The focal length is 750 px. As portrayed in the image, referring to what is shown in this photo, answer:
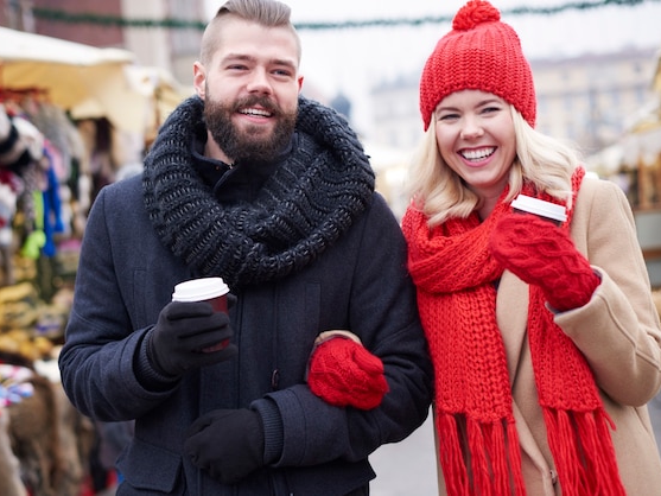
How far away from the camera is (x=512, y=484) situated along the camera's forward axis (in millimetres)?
2142

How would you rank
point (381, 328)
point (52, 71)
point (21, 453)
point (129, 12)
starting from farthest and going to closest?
1. point (129, 12)
2. point (52, 71)
3. point (21, 453)
4. point (381, 328)

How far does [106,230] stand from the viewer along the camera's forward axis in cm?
232

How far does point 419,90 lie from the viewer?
2.47 meters

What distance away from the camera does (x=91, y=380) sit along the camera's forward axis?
2.11m

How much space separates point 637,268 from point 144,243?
4.73ft

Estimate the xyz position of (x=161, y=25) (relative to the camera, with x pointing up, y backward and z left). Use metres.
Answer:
(2.74, -9.28, 2.07)

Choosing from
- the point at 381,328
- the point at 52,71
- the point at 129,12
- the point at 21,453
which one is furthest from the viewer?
the point at 129,12

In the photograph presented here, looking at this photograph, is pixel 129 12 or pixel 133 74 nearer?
pixel 133 74

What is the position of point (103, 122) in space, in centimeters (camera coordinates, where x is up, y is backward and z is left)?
(112, -675, 203)

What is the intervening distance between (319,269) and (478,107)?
0.71 metres

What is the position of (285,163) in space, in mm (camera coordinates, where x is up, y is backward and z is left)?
(261, -2315, 138)

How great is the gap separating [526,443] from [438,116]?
104 cm

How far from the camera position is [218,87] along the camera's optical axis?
2.29 metres

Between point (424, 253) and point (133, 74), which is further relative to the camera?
point (133, 74)

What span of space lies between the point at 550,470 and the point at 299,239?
0.97 m

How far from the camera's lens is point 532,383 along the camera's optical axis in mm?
2180

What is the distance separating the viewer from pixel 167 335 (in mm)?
1852

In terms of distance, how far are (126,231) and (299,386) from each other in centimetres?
71

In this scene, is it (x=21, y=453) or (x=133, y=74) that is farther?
(x=133, y=74)

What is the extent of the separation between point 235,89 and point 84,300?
0.78 metres

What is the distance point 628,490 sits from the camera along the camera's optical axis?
6.84 ft

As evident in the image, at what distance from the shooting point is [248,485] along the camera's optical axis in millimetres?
2081
